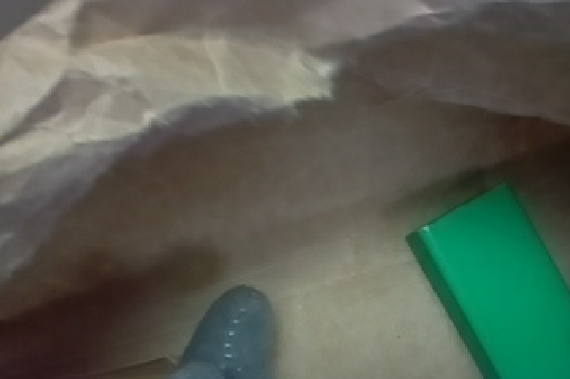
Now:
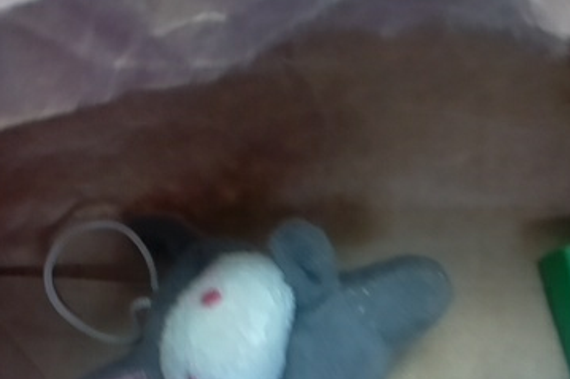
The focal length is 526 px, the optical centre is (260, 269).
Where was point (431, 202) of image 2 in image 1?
[292, 216]
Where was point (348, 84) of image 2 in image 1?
[169, 155]
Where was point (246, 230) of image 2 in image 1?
[133, 293]
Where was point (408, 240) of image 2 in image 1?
[283, 254]
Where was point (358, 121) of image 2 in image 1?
[194, 176]
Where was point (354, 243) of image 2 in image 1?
[235, 272]
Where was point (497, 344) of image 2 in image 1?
[387, 324]
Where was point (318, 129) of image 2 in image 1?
[161, 194]
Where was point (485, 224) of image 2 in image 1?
[347, 219]
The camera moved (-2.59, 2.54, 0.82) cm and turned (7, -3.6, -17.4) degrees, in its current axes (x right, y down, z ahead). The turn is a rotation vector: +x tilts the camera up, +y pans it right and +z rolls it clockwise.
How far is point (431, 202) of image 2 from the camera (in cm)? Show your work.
Match in image 1: (292, 216)
Lens distortion: small
Without the rotation = (292, 216) rotated by (-7, 3.6, 17.4) degrees = (329, 296)
Shift in x = 329 - 431 = -102 px
Pixels from centre = 329 - 260 = 69 px
Depth = (focal length * move right - pixels from centre * move ahead) / shift = (526 * (-2.59) - 69 * 0.82) / (-102) = (-1362.34 - 56.58) / (-102) = -1418.92 / (-102) = 13.9 cm
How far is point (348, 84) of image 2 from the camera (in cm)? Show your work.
Match in image 1: (169, 155)
Lens distortion: small
Without the rotation = (169, 155) rotated by (-7, 3.6, 17.4) degrees = (231, 204)
Shift in y = 204 - 84 = 120 px
Pixels from centre = 204 - 269 = -65 px
Depth = (focal length * move down - pixels from centre * move ahead) / shift = (526 * 2.54 - (-65) * 0.82) / 120 = (1336.04 - (-53.3)) / 120 = 1389.34 / 120 = 11.6 cm
